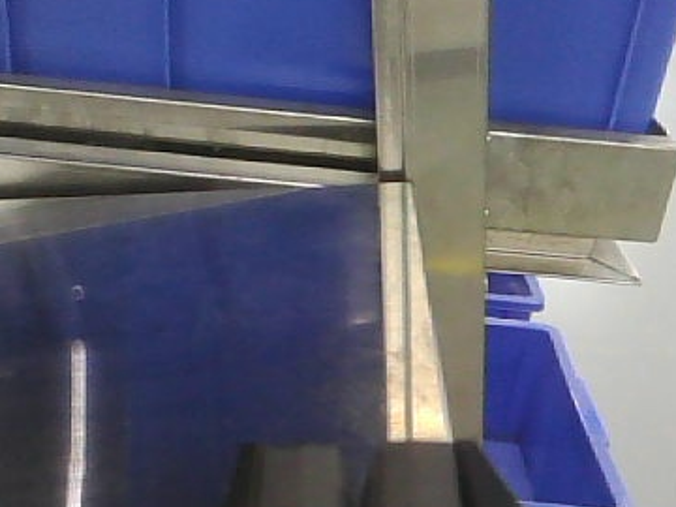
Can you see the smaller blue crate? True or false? True
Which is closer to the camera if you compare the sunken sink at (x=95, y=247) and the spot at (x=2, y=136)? Not found
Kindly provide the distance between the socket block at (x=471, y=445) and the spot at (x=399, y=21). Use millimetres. Not found
